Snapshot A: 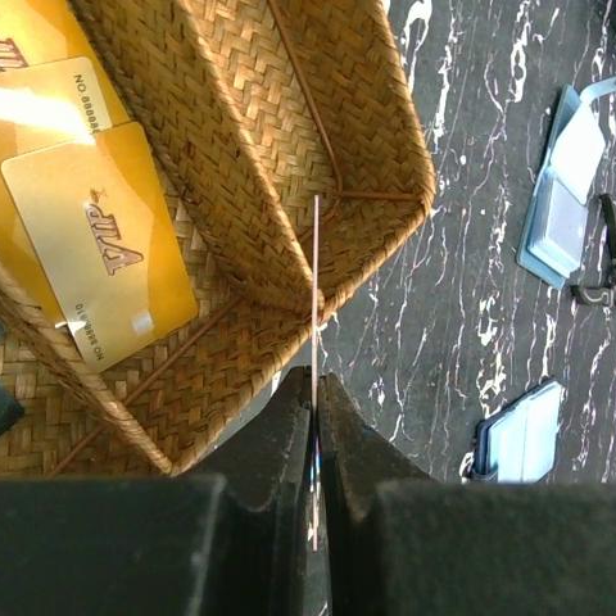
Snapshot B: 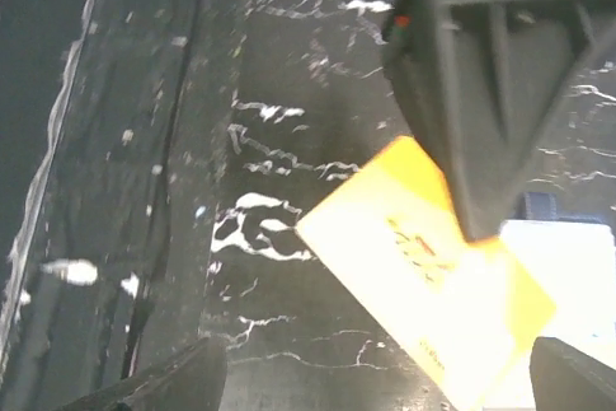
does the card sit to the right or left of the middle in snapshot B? right
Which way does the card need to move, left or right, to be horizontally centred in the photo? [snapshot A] right
